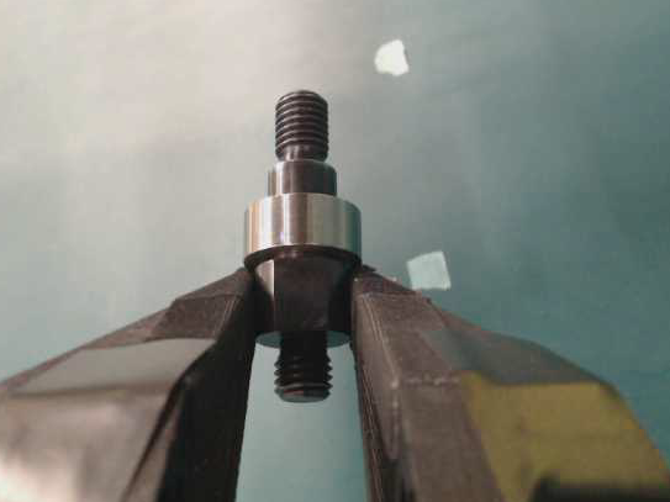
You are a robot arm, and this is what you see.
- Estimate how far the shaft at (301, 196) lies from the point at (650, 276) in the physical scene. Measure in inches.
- 4 in
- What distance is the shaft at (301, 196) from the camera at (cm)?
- 16 cm
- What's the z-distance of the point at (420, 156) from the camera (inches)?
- 10 in
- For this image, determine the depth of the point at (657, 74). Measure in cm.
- 23 cm
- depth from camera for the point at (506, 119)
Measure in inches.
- 10 in
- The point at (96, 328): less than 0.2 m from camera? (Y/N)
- N
